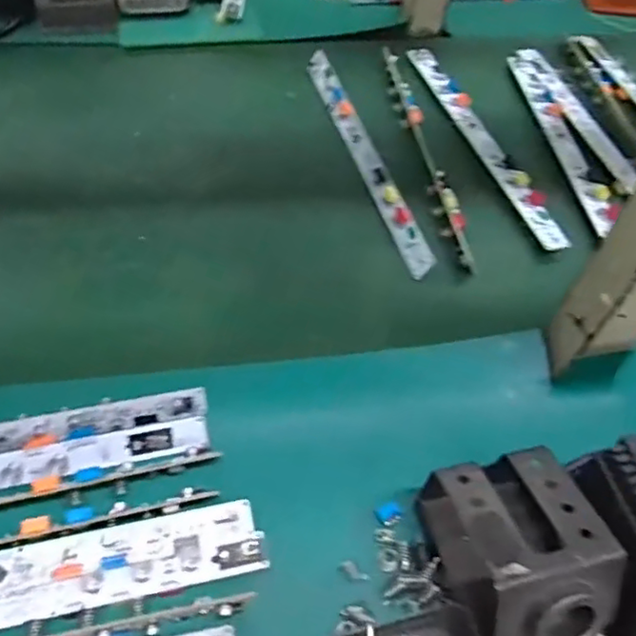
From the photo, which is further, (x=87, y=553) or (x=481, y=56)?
(x=481, y=56)

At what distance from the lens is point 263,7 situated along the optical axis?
0.68 meters

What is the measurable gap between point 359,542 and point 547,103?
467 millimetres

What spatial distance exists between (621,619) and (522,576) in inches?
3.17

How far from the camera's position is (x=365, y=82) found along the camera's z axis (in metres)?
0.60

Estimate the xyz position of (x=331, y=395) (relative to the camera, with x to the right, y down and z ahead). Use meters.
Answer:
(0.009, 0.050, 0.402)

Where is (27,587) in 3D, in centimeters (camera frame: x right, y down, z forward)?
(-15.1, 14.0, 32.2)

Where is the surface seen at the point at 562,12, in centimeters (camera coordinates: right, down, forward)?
(28.6, -35.7, 72.7)

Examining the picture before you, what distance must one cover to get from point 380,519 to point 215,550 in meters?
0.10

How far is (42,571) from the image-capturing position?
12.84 inches

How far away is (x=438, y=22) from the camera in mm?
668

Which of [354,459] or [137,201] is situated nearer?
[354,459]

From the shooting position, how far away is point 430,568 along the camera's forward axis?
1.122 feet

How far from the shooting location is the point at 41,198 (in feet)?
1.57

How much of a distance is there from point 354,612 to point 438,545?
6.0 centimetres

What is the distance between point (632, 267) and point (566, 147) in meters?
0.28

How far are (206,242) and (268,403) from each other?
0.15 m

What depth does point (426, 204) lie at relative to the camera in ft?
1.70

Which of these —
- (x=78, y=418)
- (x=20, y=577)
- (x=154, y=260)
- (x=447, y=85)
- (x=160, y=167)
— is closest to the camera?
(x=20, y=577)

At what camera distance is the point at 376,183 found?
0.53 m

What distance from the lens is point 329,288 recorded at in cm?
46.4

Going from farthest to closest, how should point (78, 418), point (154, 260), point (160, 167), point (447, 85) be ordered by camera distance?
point (447, 85), point (160, 167), point (154, 260), point (78, 418)

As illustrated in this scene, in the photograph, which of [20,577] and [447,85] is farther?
[447,85]
